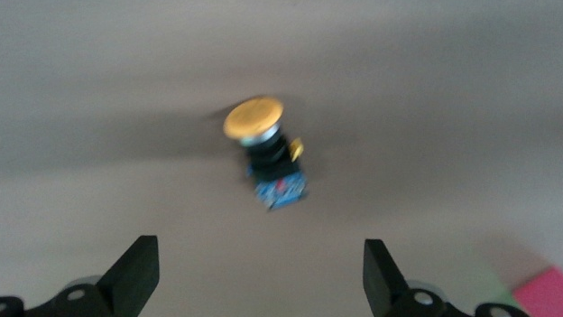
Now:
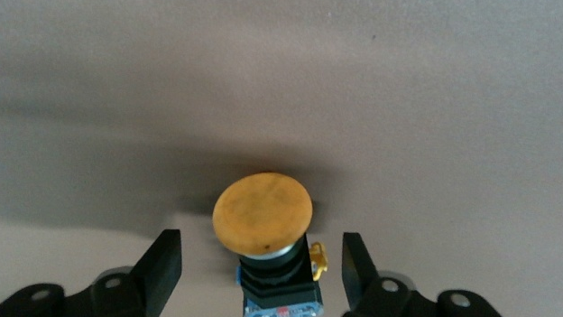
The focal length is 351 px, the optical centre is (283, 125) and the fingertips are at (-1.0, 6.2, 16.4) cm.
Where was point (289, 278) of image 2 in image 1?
[278, 159]
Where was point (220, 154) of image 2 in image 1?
[224, 92]
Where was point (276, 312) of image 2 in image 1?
[275, 187]
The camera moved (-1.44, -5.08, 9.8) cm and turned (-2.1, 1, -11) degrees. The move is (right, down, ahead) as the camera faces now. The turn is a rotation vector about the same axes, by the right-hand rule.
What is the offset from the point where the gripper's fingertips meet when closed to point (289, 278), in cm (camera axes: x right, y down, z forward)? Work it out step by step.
In image 1: (278, 159)
Lens distortion: small
With the camera's turn undone = (278, 159) rotated by (2.1, -1, 11) degrees = (267, 144)
Parallax in y = 144 - 278 = -134 px
Pixels from centre = 144 - 125 = 19 px
Depth = (focal length · move down - pixels from centre · move ahead) / parallax = (351 · (-5.08) - 19 · 9.8) / (-134) = (-1783.08 - 186.2) / (-134) = -1969.28 / (-134) = 14.7 cm
Right of the camera = (x - centre x) · depth / focal length = (289 - 283) · 14.7 / 351 = 0.3 cm
Down from the camera = (y - centre y) · depth / focal length = (278 - 125) · 14.7 / 351 = 6.4 cm
Offset = (right, down, depth) - fingertips = (0.3, 6.4, 14.7) - (-1.0, 6.2, 16.4) = (1.3, 0.2, -1.7) cm
Is that point where the fingertips would close? yes
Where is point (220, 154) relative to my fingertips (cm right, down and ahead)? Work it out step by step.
In image 1: (224, 92)
Lens distortion: small
With the camera's turn undone = (224, 92) rotated by (2.1, -1, 11) degrees = (226, 68)
Parallax in y = 68 - 154 = -86 px
Pixels from centre = 68 - 125 = -57 px
Depth = (focal length · move down - pixels from centre · move ahead) / parallax = (351 · (-5.08) - (-57) · 9.8) / (-86) = (-1783.08 - (-558.6)) / (-86) = -1224.48 / (-86) = 14.2 cm
Right of the camera = (x - centre x) · depth / focal length = (220 - 283) · 14.2 / 351 = -2.5 cm
Down from the camera = (y - centre y) · depth / focal length = (154 - 125) · 14.2 / 351 = 1.2 cm
Offset = (right, down, depth) - fingertips = (-2.5, 1.2, 14.2) - (-1.0, 6.2, 16.4) = (-1.5, -5.0, -2.2) cm
Is that point where the fingertips would close? no
